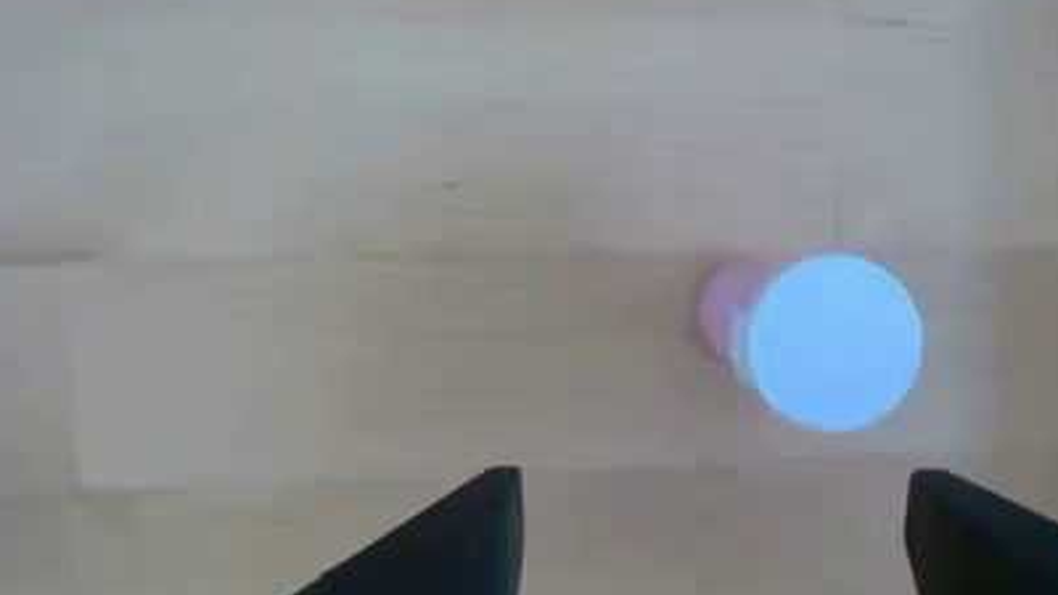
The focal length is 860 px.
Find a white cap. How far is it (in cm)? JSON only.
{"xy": [831, 326], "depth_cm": 12.9}
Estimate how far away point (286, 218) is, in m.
0.176
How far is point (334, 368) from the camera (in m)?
0.181
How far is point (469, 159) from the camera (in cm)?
17.8
